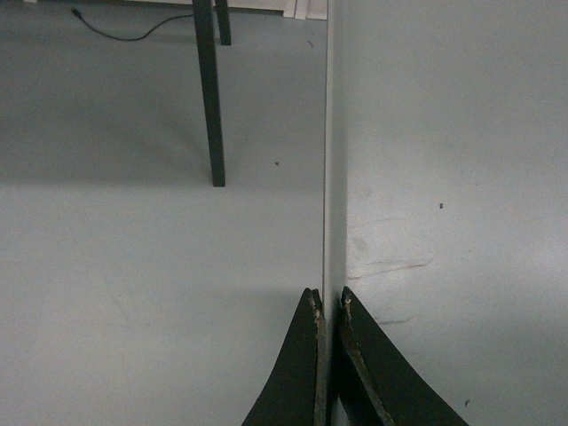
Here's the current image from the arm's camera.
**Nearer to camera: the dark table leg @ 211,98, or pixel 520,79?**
pixel 520,79

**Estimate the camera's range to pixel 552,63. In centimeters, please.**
13 cm

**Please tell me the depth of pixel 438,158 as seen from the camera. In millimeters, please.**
120 mm

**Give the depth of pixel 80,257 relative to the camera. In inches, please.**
37 in

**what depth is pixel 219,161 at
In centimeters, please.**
98 cm

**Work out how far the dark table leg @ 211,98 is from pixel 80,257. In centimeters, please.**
55 cm

